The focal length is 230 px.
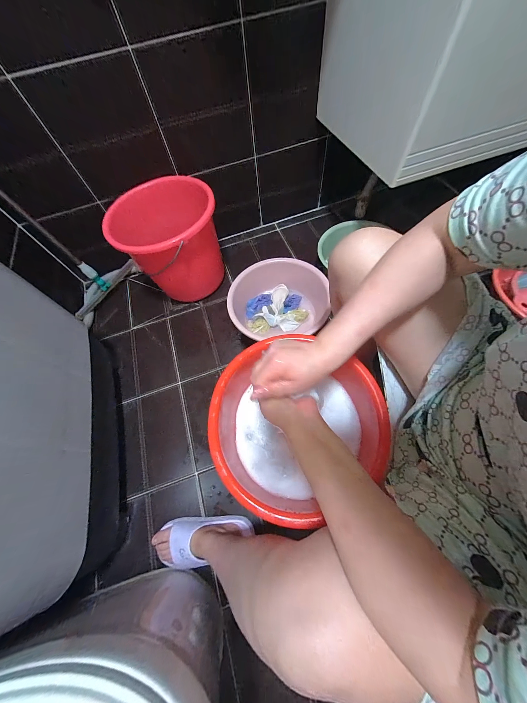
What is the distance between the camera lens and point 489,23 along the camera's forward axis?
411 mm

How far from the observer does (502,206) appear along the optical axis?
21.5 cm

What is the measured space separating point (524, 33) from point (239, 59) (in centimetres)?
69.0

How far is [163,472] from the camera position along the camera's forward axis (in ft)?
2.249

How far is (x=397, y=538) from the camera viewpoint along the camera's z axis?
0.693ft

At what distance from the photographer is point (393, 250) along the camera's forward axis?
31.4 cm

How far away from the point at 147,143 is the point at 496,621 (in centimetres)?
125.6

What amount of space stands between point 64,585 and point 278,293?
907mm

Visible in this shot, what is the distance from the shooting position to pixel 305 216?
114.7cm

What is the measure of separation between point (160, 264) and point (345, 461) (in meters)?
0.746

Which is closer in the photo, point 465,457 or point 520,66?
point 465,457

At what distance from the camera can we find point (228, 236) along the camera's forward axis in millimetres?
1114

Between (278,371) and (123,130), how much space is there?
98.5 centimetres

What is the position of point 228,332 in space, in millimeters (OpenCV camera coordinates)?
(-143, -78, 938)

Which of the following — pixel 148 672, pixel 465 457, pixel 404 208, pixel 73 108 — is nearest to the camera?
pixel 148 672

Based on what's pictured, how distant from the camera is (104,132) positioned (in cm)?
73.0

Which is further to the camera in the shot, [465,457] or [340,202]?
[340,202]

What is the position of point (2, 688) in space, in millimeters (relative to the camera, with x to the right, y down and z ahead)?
(-268, 346, 233)

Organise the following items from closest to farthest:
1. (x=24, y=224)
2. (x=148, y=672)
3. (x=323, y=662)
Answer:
(x=323, y=662), (x=148, y=672), (x=24, y=224)

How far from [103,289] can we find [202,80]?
809mm

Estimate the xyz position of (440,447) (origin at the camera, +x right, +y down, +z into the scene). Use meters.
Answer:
(0.297, 0.161, 0.382)

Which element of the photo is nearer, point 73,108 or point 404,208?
point 73,108

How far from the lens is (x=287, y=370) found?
0.294 meters
